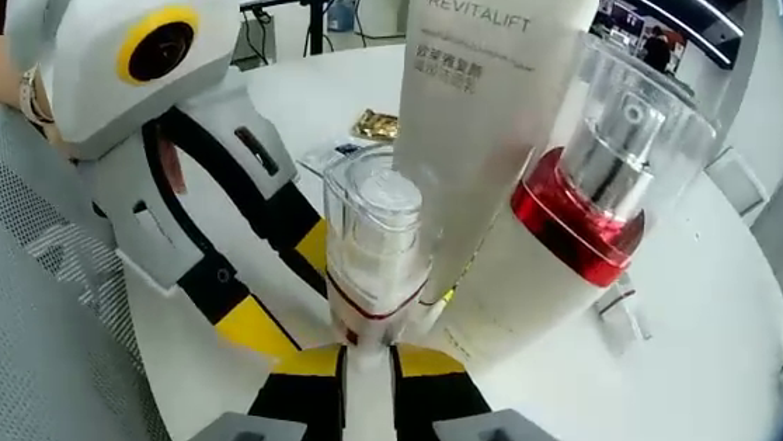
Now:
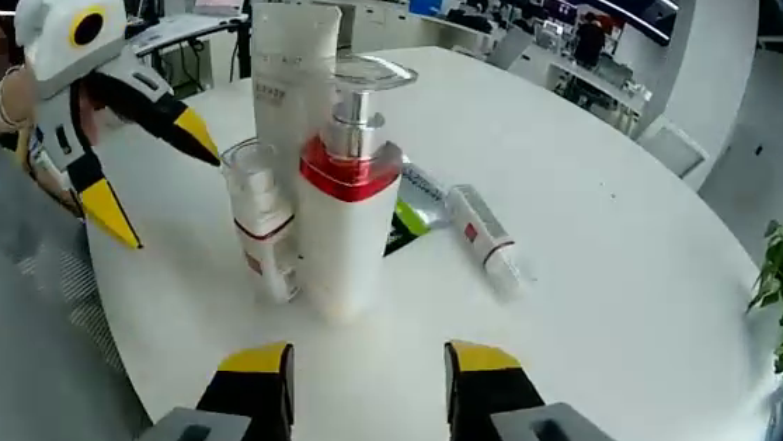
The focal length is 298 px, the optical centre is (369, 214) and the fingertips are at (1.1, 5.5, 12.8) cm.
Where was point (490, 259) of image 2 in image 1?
[612, 307]
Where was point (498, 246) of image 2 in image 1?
[623, 295]
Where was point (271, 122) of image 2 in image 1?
[442, 113]
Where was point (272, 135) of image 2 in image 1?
[439, 136]
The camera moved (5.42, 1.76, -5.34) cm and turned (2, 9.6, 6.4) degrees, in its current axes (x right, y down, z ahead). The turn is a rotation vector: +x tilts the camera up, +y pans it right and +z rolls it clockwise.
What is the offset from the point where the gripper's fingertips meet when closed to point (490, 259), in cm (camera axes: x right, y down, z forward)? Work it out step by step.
Same point in image 1: (612, 307)
Lens distortion: too large to triangulate
Depth ≈ 23.7 cm
Right of the camera ≈ 10.3 cm
Down from the camera ≈ 3.8 cm
Offset = (right, down, depth) - fingertips = (10.3, 3.8, 23.7) - (1.1, 5.5, 12.8) = (9.2, -1.7, 10.9) cm
Between the fingers? no
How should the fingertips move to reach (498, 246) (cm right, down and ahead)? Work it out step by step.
Same point in image 1: (623, 295)
Lens distortion: too large to triangulate
Depth ≈ 23.2 cm
Right of the camera ≈ 10.8 cm
Down from the camera ≈ 2.7 cm
Offset = (right, down, depth) - fingertips = (10.8, 2.7, 23.2) - (1.1, 5.5, 12.8) = (9.7, -2.8, 10.4) cm
Between the fingers? no
